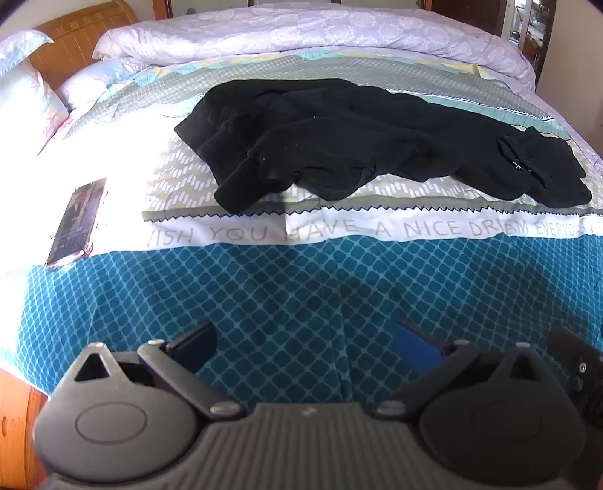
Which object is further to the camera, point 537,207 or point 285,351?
point 537,207

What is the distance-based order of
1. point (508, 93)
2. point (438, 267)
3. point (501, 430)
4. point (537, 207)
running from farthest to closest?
point (508, 93), point (537, 207), point (438, 267), point (501, 430)

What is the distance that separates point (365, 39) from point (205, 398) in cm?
109.7

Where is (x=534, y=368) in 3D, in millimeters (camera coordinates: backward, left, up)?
(-66, -76, -36)

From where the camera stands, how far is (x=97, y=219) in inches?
10.68

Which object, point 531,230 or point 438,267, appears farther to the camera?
point 531,230

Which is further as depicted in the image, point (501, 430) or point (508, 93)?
point (508, 93)

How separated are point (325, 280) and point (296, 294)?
0.026 m

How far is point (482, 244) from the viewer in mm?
241

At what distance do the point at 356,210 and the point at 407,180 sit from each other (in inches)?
3.38

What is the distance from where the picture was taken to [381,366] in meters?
0.171

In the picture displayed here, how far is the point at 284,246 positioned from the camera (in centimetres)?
23.9

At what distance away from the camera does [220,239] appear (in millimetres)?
245

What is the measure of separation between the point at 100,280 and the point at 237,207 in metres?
0.156

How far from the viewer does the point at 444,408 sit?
5.6 centimetres

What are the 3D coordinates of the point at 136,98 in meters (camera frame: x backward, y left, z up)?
(-0.504, 0.420, 0.393)

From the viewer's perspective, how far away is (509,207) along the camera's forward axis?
11.04 inches

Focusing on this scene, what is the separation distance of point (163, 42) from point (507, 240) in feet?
3.939

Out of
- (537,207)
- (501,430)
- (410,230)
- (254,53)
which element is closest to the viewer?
(501,430)

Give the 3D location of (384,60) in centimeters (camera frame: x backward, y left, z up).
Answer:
(-60.4, -20.4, 54.3)

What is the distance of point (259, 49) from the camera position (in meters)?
0.763

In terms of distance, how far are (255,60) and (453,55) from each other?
28.80 inches

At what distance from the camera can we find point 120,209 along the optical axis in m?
0.282
